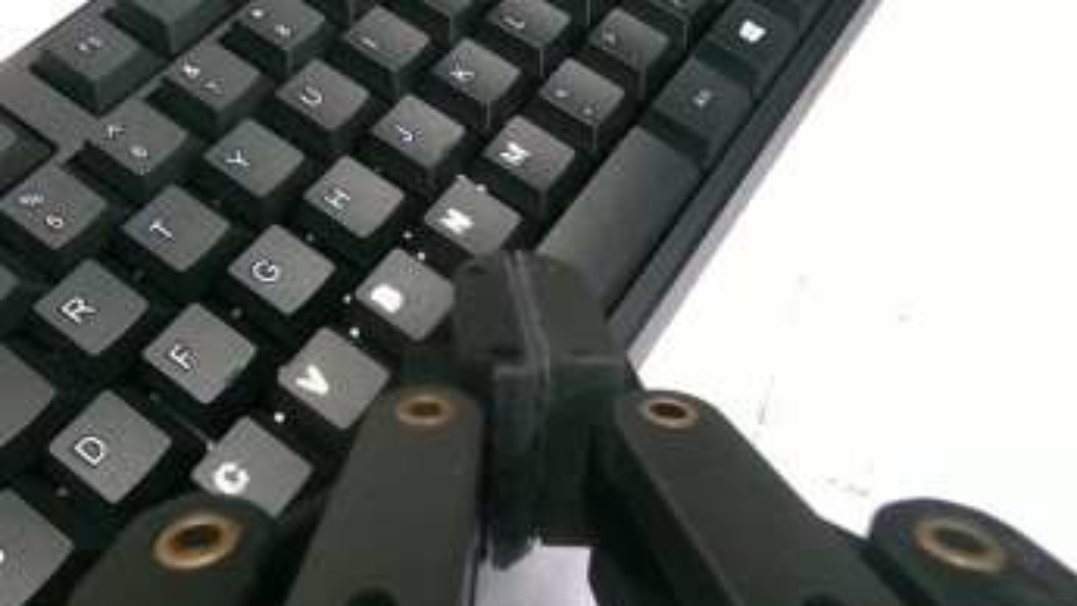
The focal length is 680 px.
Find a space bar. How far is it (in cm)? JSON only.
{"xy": [619, 217], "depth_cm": 12.3}
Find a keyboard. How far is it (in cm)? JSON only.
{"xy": [129, 263], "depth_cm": 11.5}
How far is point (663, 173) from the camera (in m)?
0.128
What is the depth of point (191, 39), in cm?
13.3
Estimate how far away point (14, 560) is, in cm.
9.2
